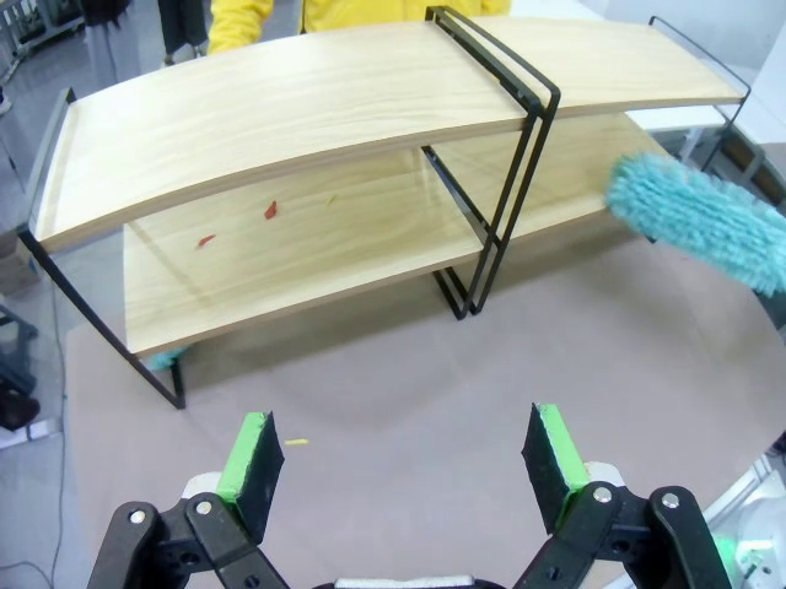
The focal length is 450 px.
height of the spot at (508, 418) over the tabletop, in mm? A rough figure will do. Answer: 0 millimeters.
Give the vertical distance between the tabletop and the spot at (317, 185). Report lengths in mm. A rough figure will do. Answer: 158 millimeters.
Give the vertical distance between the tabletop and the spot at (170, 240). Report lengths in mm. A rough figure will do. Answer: 159 millimeters.
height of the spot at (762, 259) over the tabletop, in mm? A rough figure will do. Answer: 254 millimeters.
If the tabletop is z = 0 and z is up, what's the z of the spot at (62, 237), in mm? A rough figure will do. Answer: 332 millimeters.
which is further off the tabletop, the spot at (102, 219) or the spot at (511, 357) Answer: The spot at (102, 219).
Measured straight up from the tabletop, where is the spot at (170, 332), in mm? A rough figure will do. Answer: 161 millimeters.
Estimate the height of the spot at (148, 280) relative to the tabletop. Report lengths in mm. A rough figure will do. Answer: 160 millimeters.
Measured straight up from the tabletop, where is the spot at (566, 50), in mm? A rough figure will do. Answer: 338 millimeters.
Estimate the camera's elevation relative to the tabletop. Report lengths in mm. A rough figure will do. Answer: 540 millimeters.
